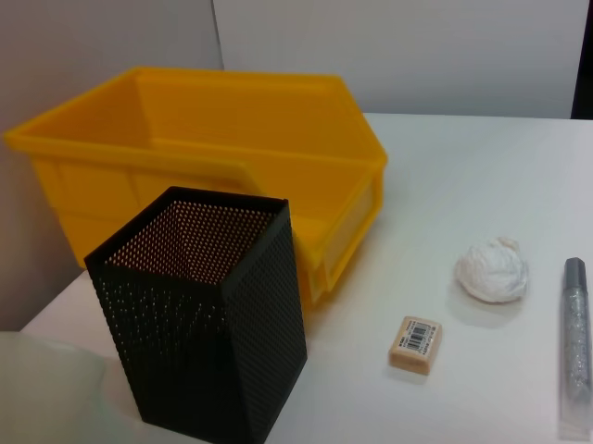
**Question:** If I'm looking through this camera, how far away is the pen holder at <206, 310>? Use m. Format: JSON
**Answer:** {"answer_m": 0.237}

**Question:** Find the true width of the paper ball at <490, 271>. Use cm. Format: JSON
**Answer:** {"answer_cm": 3.9}

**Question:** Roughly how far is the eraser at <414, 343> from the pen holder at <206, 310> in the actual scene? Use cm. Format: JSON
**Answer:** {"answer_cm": 13.7}

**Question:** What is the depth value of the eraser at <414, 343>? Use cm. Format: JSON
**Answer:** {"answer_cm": 31.9}

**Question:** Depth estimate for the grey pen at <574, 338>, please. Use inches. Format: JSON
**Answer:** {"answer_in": 12.4}

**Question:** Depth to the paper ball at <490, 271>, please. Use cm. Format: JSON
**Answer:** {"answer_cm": 34.3}

